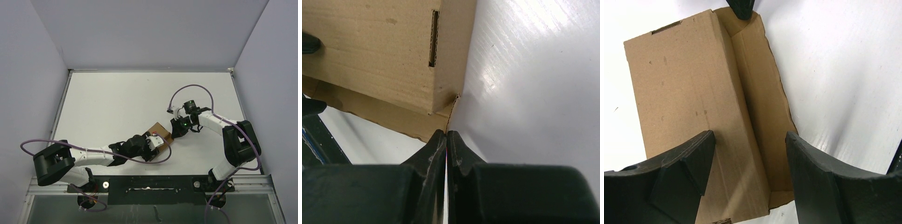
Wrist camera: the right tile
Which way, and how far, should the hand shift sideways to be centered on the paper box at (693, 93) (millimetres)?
From here, 49 millimetres to the left.
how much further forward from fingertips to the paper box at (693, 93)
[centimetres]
About 3.0 centimetres along the axis.
